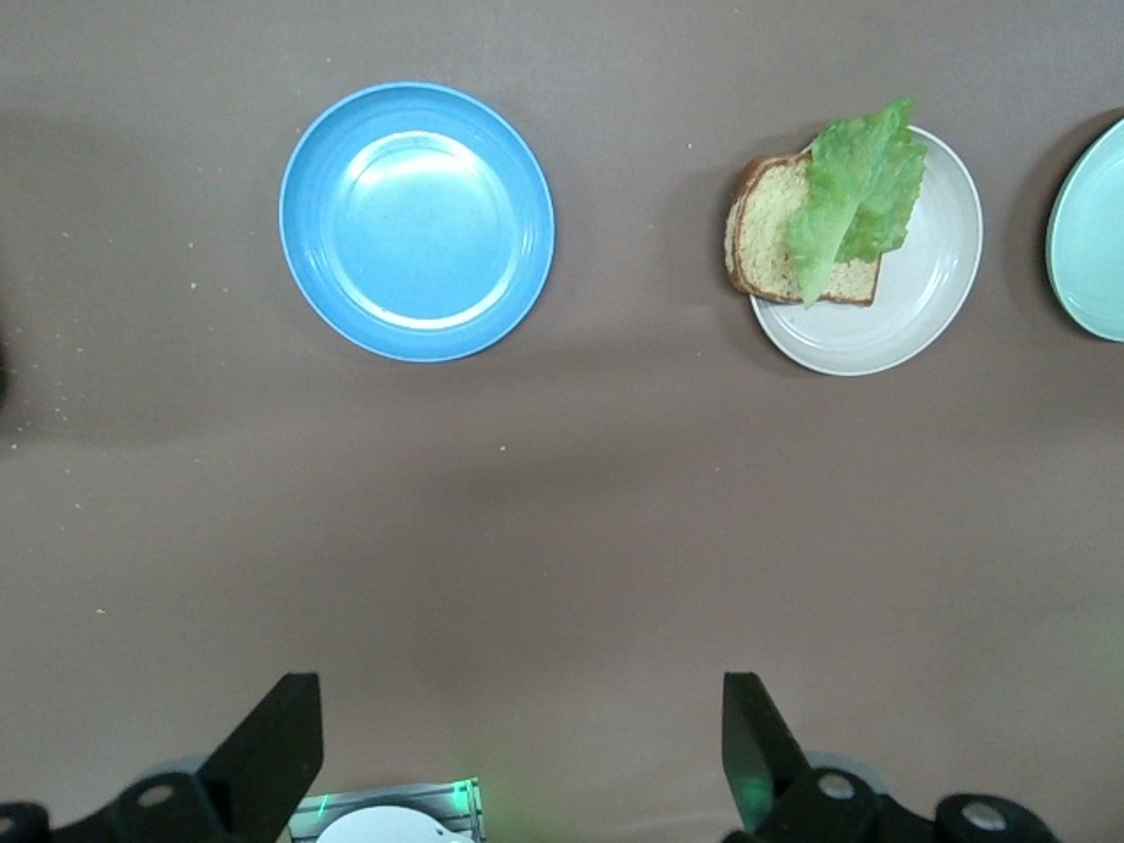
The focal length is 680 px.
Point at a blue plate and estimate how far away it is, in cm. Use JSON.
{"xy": [417, 220], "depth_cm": 51.3}
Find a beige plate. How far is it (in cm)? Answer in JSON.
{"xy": [917, 315], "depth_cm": 57.5}
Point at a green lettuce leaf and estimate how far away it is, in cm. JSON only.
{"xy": [856, 192], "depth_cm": 48.6}
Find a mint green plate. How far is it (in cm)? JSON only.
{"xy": [1100, 227], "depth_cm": 57.2}
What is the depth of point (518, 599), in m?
0.633
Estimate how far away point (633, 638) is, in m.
0.660
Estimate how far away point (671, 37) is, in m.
0.499
